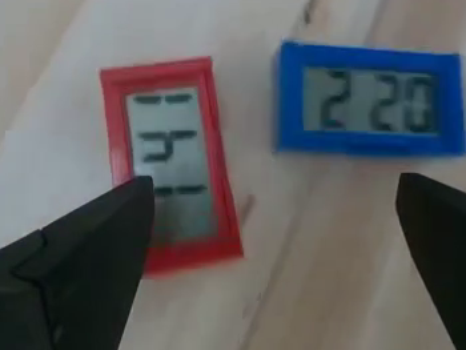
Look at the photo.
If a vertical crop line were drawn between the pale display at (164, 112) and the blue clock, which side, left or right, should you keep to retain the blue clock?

right

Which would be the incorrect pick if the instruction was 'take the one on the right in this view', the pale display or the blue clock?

the pale display

